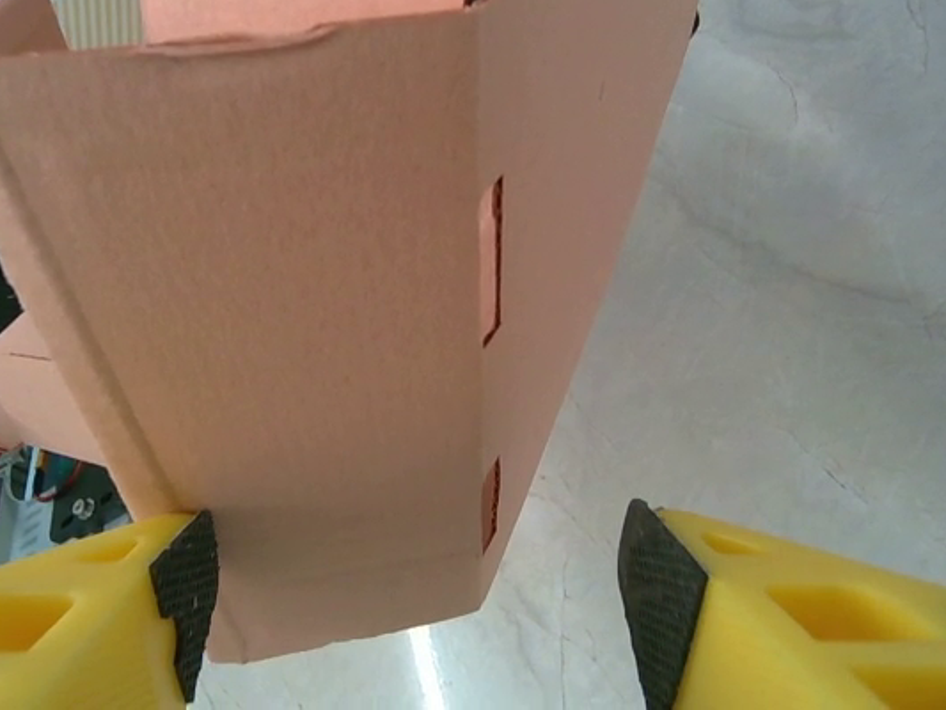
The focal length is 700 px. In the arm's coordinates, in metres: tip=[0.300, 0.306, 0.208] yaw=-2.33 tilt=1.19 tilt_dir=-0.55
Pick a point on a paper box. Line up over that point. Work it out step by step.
Paper box: pixel (378, 212)
Spot straight below the gripper: (487, 593)
Error right in the image ≈ 0.017 m, ignoring height (the point only appears left of the landing spot because of the viewpoint)
Error up in the image ≈ 0.019 m
Image right, in the arm's axes = (cos(yaw), sin(yaw)) = (cos(-2.33), sin(-2.33)) = (-0.688, -0.725)
Image up, in the arm's axes = (-sin(yaw), cos(yaw)) = (0.725, -0.688)
Move = error right × image right + error up × image up = 0.017 × (-0.688, -0.725) + 0.019 × (0.725, -0.688) = (0.002, -0.025) m
Target = tip + move = (0.300, 0.306) + (0.002, -0.025) = (0.302, 0.281) m
Length of the move = √(0.002² + (-0.025)²) = 0.025 m
Lined up already (within 0.02 m)? 0.025 ≥ 0.02, so no
